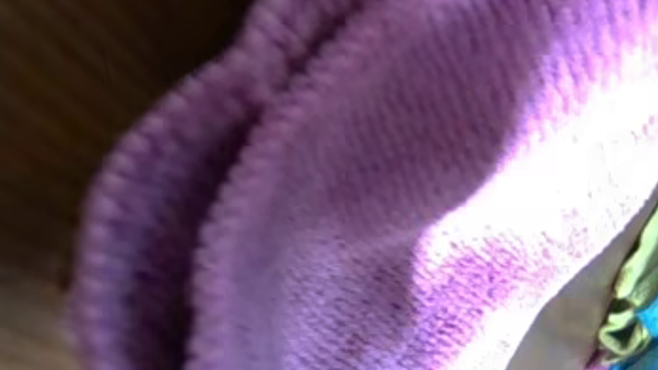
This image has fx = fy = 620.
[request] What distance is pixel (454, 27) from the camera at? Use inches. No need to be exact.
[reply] 3 inches
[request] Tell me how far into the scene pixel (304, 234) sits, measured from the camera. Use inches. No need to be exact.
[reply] 3 inches
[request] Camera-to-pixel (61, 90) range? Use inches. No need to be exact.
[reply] 3 inches
